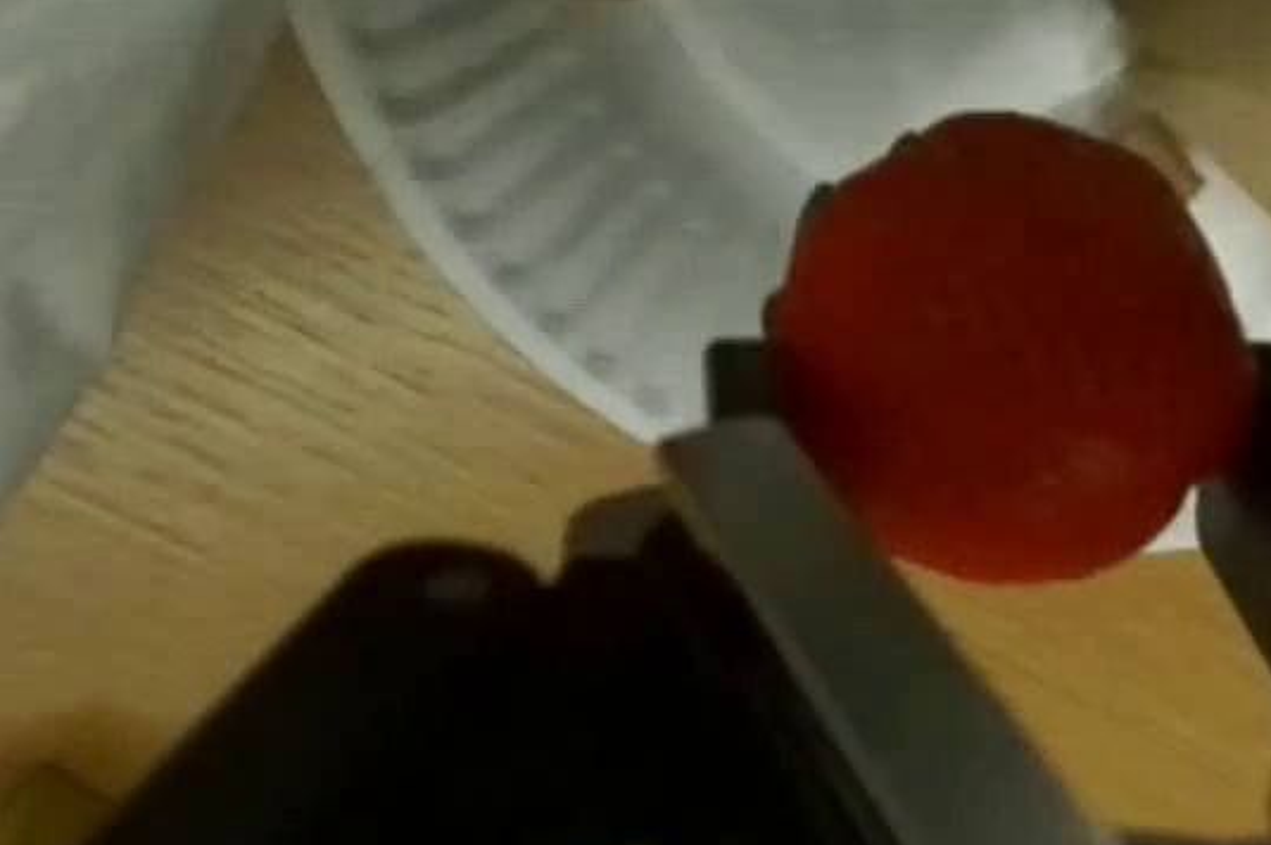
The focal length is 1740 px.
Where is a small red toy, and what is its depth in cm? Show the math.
Location: (1003, 326)
Edges: (892, 153), (1128, 557)
Size in pixels = sqrt((1128 - 892)^2 + (557 - 153)^2) = 468 px
Actual size ≈ 4.2 cm
Distance = focal length * actual size / size in pixels = 1740 * 4.2 / 468 = 15.6 cm
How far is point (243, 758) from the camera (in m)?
0.096
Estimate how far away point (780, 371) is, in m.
0.156
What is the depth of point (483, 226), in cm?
22.7
